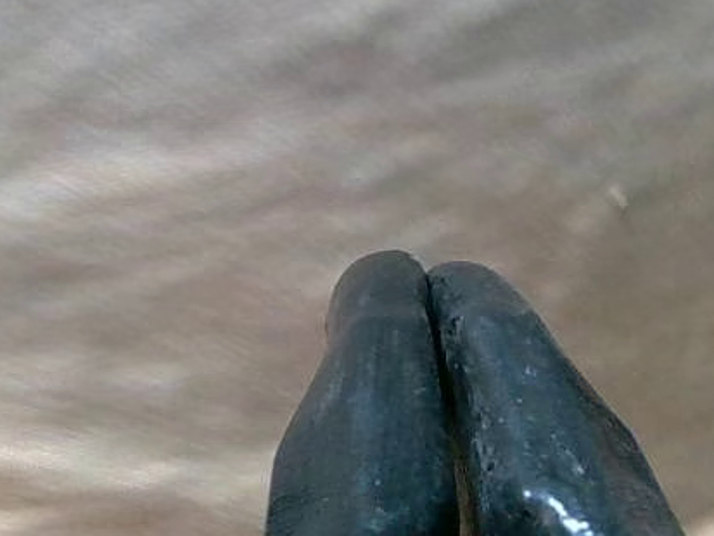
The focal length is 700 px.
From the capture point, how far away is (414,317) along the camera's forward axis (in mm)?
77

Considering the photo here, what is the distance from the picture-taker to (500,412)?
0.210 feet

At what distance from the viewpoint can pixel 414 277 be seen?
88mm

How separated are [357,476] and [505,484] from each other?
1.3 centimetres

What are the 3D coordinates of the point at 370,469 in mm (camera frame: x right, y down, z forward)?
(1, 17, 59)

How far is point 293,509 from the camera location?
0.198 ft

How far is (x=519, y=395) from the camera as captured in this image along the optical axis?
0.212 feet

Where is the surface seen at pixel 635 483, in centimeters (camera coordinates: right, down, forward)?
(2.4, 1.8, 6.0)

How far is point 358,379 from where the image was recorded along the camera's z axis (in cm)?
6.7

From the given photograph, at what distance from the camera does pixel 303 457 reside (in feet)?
0.208

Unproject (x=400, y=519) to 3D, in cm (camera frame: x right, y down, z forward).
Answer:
(0.3, 2.0, 5.7)

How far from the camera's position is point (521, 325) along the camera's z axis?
7.3cm

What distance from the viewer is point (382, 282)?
0.280 ft
